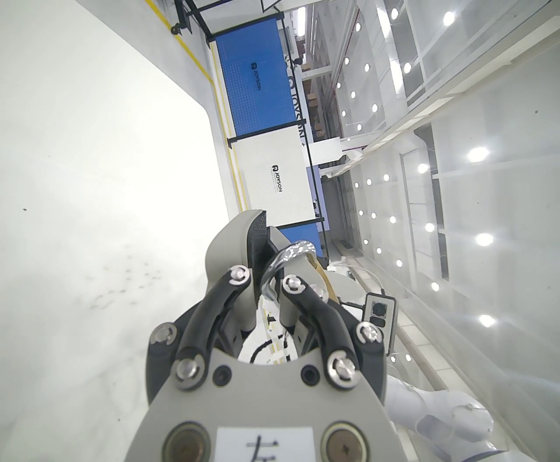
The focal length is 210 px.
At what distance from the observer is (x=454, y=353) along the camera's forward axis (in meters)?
7.262

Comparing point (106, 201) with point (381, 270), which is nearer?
point (106, 201)

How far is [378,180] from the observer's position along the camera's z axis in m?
10.658

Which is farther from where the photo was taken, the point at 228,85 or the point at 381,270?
the point at 381,270

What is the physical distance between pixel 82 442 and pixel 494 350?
1043.3 cm

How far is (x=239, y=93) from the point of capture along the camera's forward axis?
2853 mm

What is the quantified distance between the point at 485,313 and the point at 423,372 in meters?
3.161

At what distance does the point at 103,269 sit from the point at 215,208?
360mm

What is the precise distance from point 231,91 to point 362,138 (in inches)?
350.41

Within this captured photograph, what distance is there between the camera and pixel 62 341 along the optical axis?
6.59 inches

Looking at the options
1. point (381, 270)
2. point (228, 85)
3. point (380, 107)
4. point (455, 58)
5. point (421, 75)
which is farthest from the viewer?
point (381, 270)

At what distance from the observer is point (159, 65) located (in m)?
1.567

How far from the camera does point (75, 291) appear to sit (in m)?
0.186

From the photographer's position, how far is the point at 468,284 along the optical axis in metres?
7.678

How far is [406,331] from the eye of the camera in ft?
26.994

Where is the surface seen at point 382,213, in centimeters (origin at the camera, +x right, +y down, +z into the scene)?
(567.1, -94.0, 1073.4)

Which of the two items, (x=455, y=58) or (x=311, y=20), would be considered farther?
(x=311, y=20)

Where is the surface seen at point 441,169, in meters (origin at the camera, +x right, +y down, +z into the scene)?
(6.762, -2.469, 8.113)

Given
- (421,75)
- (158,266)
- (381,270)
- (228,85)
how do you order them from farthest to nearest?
1. (381,270)
2. (421,75)
3. (228,85)
4. (158,266)

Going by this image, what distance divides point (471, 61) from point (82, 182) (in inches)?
329.11

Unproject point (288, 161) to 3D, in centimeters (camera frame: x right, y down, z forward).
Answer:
(21.8, -100.4, 299.1)

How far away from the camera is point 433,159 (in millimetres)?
8435

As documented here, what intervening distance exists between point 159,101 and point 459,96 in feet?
31.177
